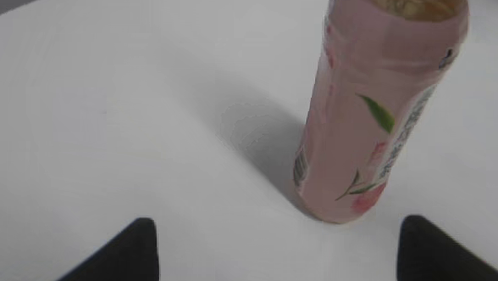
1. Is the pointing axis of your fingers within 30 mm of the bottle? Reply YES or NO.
NO
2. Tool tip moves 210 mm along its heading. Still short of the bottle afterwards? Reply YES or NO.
NO
